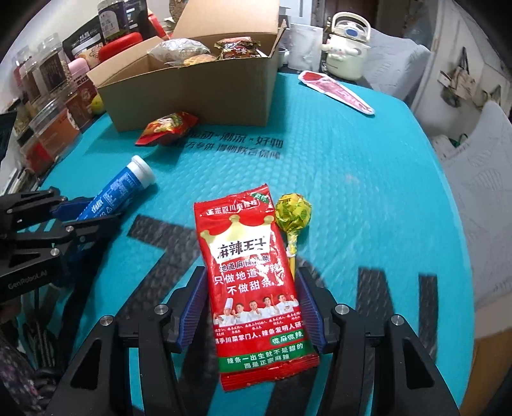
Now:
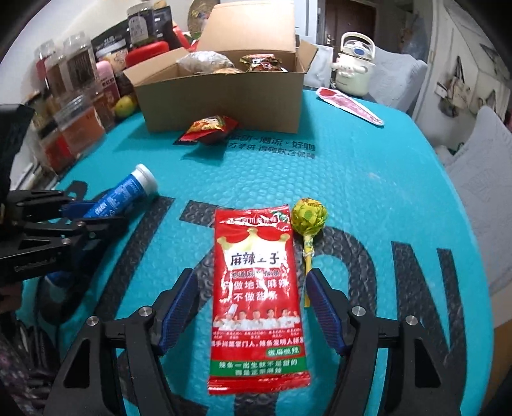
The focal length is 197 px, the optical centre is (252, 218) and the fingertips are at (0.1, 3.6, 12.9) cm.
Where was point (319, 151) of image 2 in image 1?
[287, 148]
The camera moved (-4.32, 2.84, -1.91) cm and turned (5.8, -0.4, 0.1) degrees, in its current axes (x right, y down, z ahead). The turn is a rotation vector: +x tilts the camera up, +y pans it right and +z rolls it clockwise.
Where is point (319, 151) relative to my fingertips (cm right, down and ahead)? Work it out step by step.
Same point in image 1: (287, 148)
Lens distortion: too large to triangulate
Depth by eye ≈ 21.6 cm
Right of the camera ≈ 8.1 cm
Down from the camera ≈ -8.0 cm
From the fingertips = (right, down, depth) − fingertips = (8.1, -8.0, 21.6) − (0.1, 3.6, 12.9) = (8.0, -11.6, 8.7) cm
Between the fingers? no
